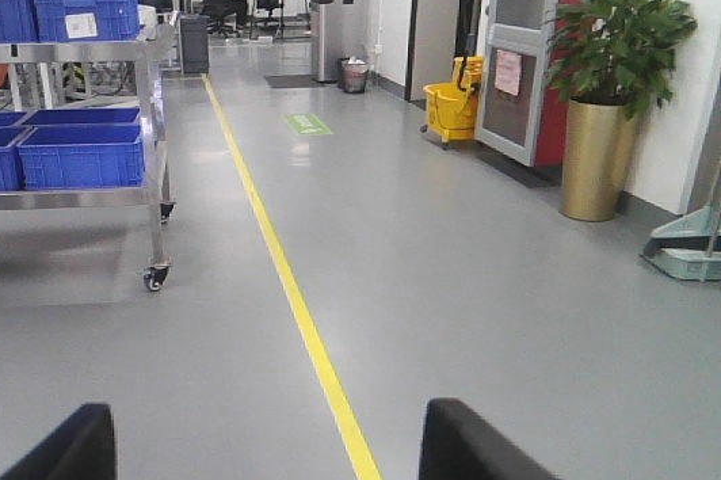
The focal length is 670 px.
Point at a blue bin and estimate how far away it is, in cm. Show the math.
Position in the image: (95, 155)
Edge pixels: (21, 158), (141, 155)
Size in the image = √((141 - 21)² + (158 - 155)²) = 120 px
Actual size ≈ 40.0 cm
Distance = focal length × actual size / size in the image = 670 × 40.0 / 120 = 223.3 cm
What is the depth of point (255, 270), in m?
2.616
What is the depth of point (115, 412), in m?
1.782
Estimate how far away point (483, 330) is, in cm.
219.1
